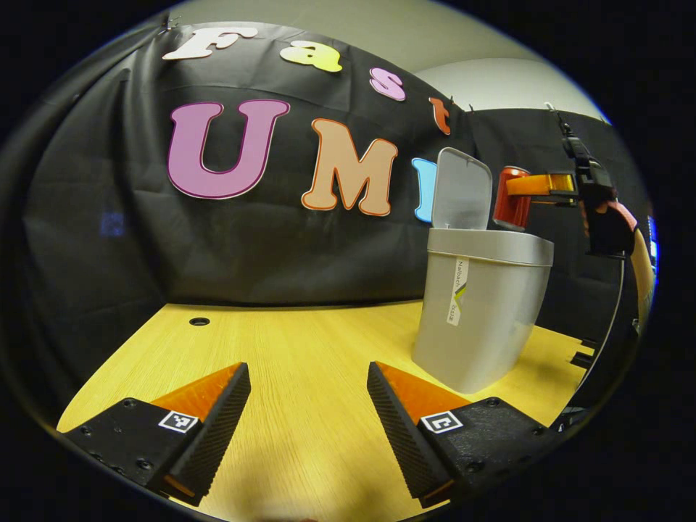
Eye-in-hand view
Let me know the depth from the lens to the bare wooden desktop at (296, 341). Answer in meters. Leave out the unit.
0.442
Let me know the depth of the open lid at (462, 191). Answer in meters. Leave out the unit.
0.404
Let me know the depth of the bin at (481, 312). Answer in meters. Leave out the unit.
0.286
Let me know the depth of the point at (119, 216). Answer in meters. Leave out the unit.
0.334
